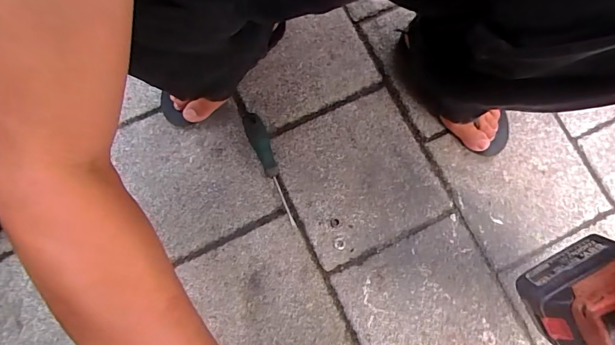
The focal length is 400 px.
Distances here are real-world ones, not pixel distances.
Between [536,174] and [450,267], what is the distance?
0.226 m

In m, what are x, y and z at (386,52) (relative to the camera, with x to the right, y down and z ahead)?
(0.143, -0.217, 0.726)

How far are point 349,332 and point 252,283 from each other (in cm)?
17.3

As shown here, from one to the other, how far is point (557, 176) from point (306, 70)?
18.73 inches

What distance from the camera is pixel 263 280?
2.089 feet

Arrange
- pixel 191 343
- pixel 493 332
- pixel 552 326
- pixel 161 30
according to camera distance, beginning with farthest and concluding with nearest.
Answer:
pixel 493 332
pixel 552 326
pixel 161 30
pixel 191 343

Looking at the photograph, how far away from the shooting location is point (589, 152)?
0.707 metres

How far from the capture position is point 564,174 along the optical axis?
2.276 ft

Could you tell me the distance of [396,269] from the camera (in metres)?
0.647

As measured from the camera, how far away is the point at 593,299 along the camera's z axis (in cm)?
36.5

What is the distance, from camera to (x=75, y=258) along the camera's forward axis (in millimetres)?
251

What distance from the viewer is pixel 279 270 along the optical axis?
640mm

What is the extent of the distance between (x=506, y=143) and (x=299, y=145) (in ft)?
1.187

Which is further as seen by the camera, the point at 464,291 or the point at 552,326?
the point at 464,291

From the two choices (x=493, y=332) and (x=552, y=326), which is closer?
(x=552, y=326)

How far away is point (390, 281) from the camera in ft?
2.105

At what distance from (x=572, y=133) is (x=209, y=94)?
0.630 m

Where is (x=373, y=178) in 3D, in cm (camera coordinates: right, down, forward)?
(11.2, 1.0, 67.6)

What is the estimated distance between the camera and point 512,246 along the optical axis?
66.0 cm

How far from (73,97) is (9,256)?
1.793 feet

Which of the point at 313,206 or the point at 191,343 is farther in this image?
the point at 313,206

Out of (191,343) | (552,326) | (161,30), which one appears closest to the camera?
(191,343)

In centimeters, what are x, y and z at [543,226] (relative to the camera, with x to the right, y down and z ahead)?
(39.9, 9.2, 66.9)
